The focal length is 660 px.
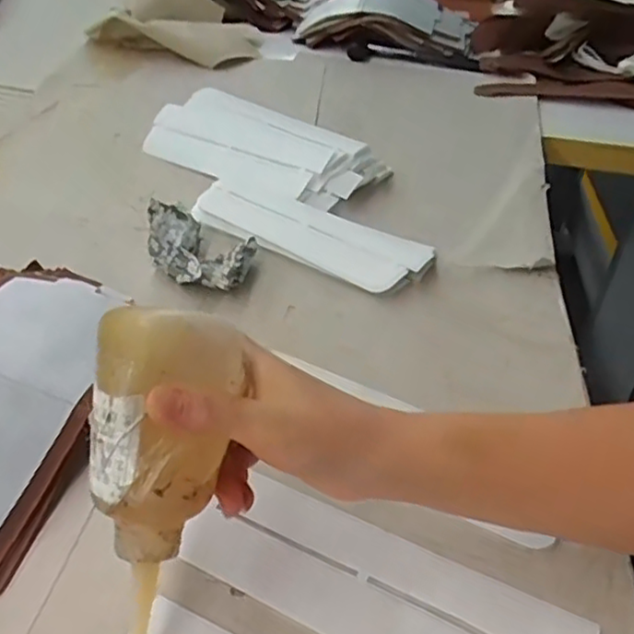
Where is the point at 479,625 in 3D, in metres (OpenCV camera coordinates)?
(0.082, 0.155, 0.333)

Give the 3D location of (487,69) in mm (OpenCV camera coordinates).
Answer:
(265, -386, 1032)

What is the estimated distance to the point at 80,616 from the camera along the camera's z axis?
33.1cm

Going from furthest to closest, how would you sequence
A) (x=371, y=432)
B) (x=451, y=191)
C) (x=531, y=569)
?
(x=451, y=191) → (x=531, y=569) → (x=371, y=432)

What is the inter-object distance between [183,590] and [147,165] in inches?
19.73

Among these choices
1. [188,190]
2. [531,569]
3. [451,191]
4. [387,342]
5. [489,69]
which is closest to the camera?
[531,569]

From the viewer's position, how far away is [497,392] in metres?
0.473

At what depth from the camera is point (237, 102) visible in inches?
29.99

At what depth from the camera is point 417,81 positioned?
981 millimetres

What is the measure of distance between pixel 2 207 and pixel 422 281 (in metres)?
0.411

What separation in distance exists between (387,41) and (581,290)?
38.95 inches

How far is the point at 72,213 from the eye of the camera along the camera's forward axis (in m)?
0.644

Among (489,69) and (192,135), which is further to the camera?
(489,69)

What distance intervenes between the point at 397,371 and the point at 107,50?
76.9 cm

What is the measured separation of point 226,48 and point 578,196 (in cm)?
130.7

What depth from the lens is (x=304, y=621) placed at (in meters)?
0.333

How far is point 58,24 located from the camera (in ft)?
3.313

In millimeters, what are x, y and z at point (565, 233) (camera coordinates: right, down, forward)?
(763, -256, 2033)

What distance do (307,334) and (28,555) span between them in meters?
0.247

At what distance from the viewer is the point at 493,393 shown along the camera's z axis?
1.549 ft

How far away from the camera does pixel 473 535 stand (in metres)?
0.370

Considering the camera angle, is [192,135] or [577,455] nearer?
[577,455]

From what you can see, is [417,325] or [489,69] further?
[489,69]
